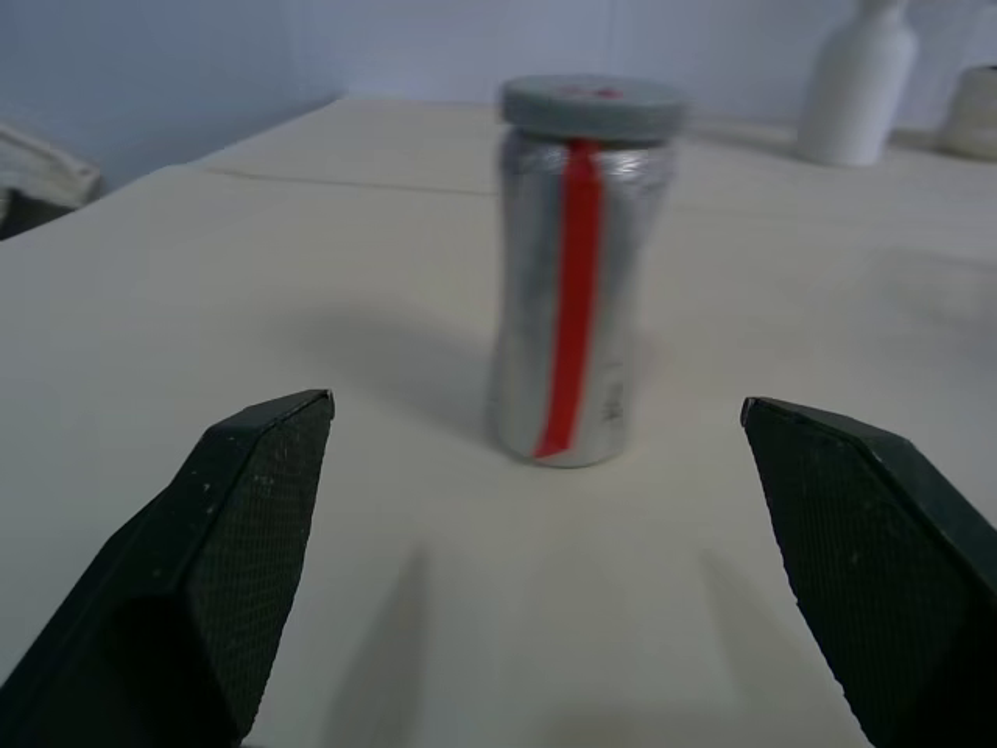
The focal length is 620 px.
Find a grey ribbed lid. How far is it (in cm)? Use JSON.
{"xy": [600, 108], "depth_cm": 14.2}
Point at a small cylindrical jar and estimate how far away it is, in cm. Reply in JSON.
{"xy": [586, 159], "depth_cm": 14.6}
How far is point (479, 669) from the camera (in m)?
0.124
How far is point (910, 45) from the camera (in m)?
0.538
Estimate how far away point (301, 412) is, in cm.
8.9
